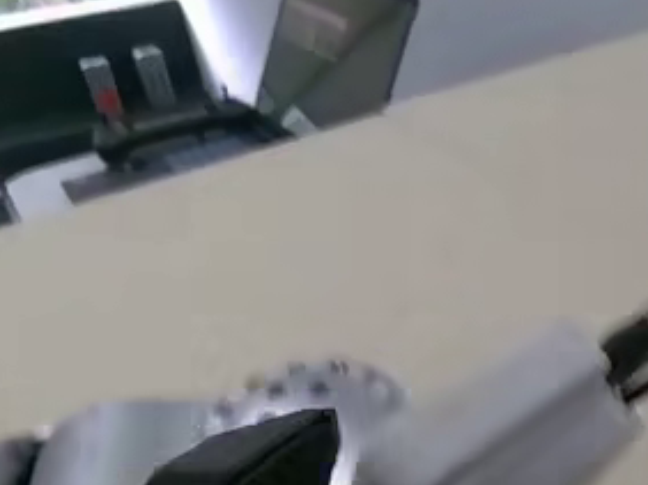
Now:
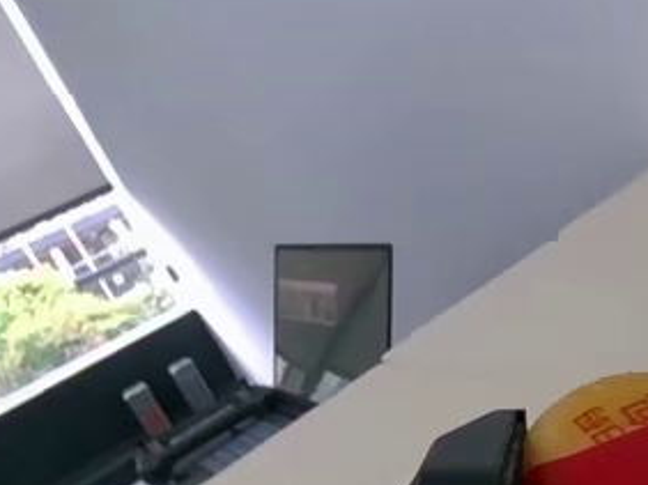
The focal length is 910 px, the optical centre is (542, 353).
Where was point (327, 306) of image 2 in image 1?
[331, 40]
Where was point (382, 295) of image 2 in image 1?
[391, 48]
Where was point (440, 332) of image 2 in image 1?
[446, 107]
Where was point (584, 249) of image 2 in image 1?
[611, 72]
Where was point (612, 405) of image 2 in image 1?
moved
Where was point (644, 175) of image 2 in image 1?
out of view
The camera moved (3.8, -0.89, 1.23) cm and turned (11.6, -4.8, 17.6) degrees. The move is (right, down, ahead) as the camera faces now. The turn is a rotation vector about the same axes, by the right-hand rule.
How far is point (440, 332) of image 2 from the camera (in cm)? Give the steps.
Same point in image 1: (446, 107)
Lens distortion: small
Corrected for the turn = (446, 107) rotated by (-11.6, 4.8, -17.6) degrees = (484, 323)
Parallax in x = 484 - 440 = 44 px
Pixels from centre = 484 - 542 = -58 px
Depth = (focal length · move right - pixels from centre · move ahead) / parallax = (910 · 3.8 - (-58) · 1.23) / 44 = (3458 - (-71.34)) / 44 = 3529.34 / 44 = 80.2 cm
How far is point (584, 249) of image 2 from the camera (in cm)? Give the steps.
Same point in image 1: (611, 72)
Lens distortion: small
Corrected for the turn = (611, 72) rotated by (-11.6, 4.8, -17.6) degrees = (625, 242)
Parallax in x = 625 - 584 = 41 px
Pixels from centre = 625 - 542 = 83 px
Depth = (focal length · move right - pixels from centre · move ahead) / parallax = (910 · 3.8 - 83 · 1.23) / 41 = (3458 - 102.09) / 41 = 3355.91 / 41 = 81.9 cm
